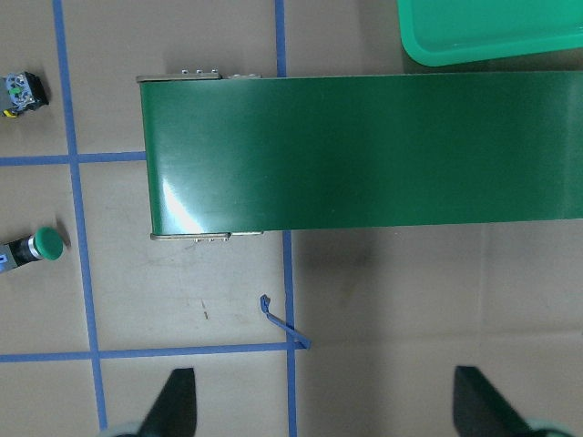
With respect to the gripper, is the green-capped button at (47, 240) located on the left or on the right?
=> left
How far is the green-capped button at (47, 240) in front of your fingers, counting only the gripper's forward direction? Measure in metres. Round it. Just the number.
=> 0.30
